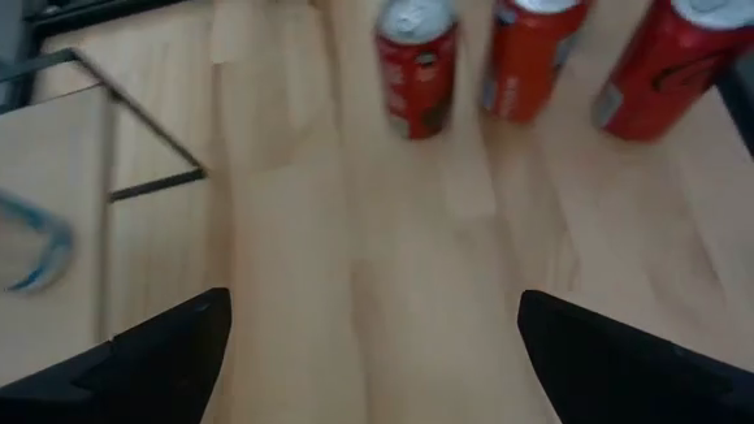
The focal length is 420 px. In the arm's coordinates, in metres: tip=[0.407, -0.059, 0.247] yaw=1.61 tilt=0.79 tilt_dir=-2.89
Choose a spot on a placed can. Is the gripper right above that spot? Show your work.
Placed can: pixel (417, 21)
Where the gripper would land: (419, 389)
Gap right in the picture ≈ 0.022 m
Gap up in the picture ≈ 0.231 m
Picture right, in the arm's axes = (cos(yaw), sin(yaw)) = (cos(1.61), sin(1.61)) = (-0.039, 0.999)
Picture up, in the arm's axes = (-sin(yaw), cos(yaw)) = (-0.999, -0.039)
Move = gap right * picture right + gap up * picture up = 0.022 * (-0.039, 0.999) + 0.231 * (-0.999, -0.039) = (-0.232, 0.013) m
New position = tip + move = (0.407, -0.059) + (-0.232, 0.013) = (0.175, -0.046) m
Length of the move = sqrt((-0.232)^2 + 0.013^2) = 0.232 m
Lined up (within 0.02 m)? 0.232 >= 0.02, so no
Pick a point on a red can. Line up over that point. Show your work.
Red can: pixel (538, 25)
Where the gripper would land: (419, 389)
Gap right in the picture ≈ 0.102 m
Gap up in the picture ≈ 0.221 m
Picture right, in the arm's axes = (cos(yaw), sin(yaw)) = (cos(1.61), sin(1.61)) = (-0.039, 0.999)
Picture up, in the arm's axes = (-sin(yaw), cos(yaw)) = (-0.999, -0.039)
Move = gap right * picture right + gap up * picture up = 0.102 * (-0.039, 0.999) + 0.221 * (-0.999, -0.039) = (-0.225, 0.093) m
New position = tip + move = (0.407, -0.059) + (-0.225, 0.093) = (0.182, 0.034) m
Length of the move = sqrt((-0.225)^2 + 0.093^2) = 0.243 m
Lined up to begin with (within 0.02 m)? 0.243 >= 0.02, so no
